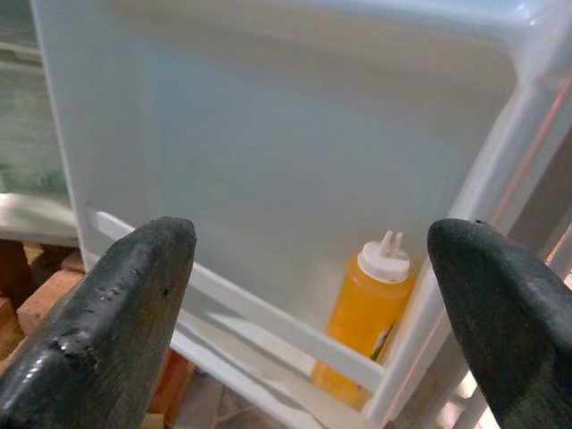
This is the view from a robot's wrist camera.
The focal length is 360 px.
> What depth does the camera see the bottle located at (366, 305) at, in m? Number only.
0.264
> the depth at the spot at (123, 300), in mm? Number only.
61
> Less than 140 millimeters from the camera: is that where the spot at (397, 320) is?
nope
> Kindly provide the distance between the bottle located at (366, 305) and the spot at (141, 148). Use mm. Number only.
264
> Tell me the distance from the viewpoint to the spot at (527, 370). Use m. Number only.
0.063
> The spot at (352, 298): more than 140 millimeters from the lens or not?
yep
